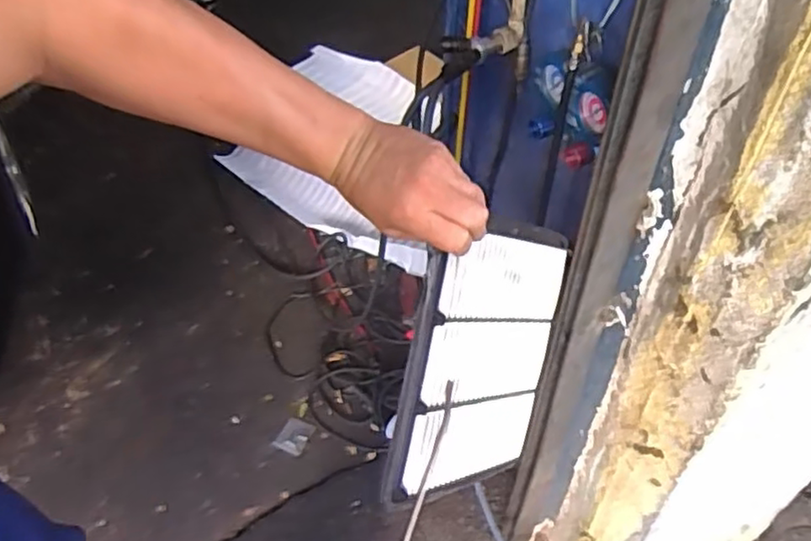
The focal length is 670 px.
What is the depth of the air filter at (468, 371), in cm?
65.8
